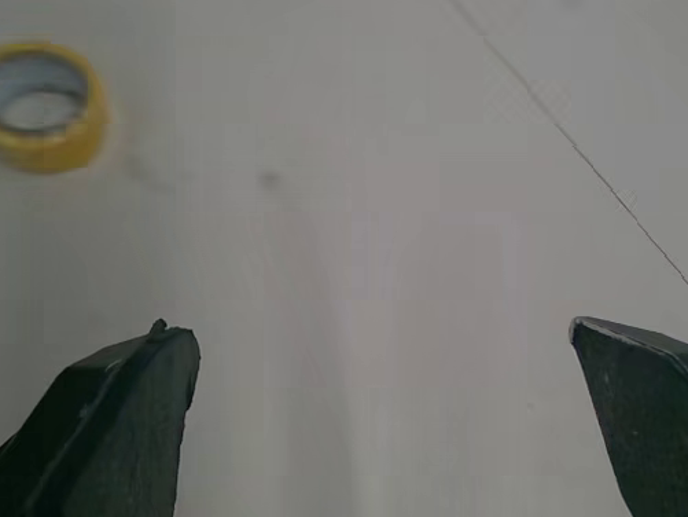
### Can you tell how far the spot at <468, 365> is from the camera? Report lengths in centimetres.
20.2

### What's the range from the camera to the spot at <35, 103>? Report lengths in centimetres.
20.5

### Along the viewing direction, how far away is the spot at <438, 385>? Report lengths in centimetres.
19.7

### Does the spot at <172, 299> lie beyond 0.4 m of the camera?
Nope.

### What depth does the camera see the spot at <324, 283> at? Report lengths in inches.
8.0

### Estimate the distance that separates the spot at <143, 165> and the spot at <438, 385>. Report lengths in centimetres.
13.8

